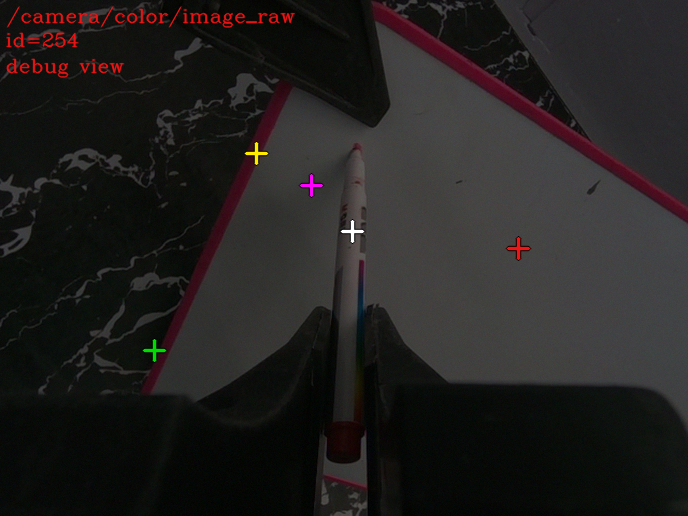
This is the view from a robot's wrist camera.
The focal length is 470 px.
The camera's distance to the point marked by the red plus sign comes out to 23cm.
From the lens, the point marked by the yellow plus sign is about 21cm away.
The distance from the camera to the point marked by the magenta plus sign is 21cm.
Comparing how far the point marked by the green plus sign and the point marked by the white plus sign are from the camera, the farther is the point marked by the green plus sign.
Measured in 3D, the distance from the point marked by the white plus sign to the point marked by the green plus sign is 26cm.
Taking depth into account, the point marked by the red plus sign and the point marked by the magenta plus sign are 11cm apart.
